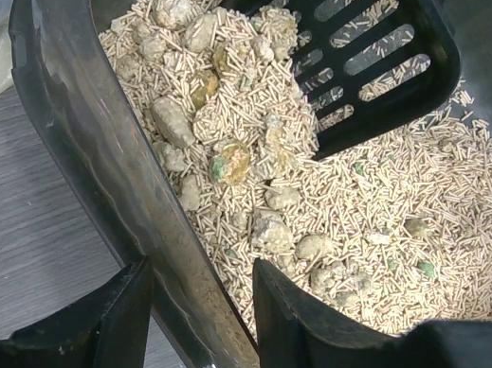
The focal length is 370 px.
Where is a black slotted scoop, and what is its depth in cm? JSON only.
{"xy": [334, 93], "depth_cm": 20.4}
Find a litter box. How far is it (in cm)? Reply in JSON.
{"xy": [75, 102], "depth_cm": 10.7}
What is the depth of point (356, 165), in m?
0.22
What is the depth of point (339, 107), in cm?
19.9
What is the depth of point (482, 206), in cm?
23.6
